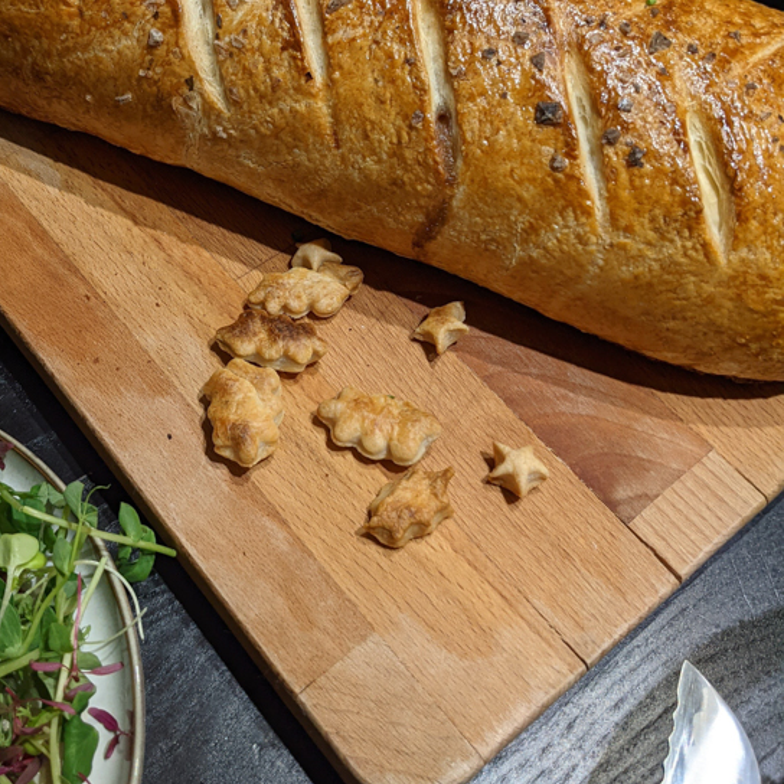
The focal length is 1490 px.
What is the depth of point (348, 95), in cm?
62.1
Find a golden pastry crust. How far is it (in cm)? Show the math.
Position in the image: (379, 425)
Edge pixels: (317, 410), (433, 441)
Size in the image = √((433 − 317)² + (441 − 410)²) = 120 px
Actual size ≈ 4.8 cm
Distance = focal length × actual size / size in the image = 1490 × 4.8 / 120 = 59.6 cm
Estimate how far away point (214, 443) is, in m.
0.599
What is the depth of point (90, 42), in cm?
64.8
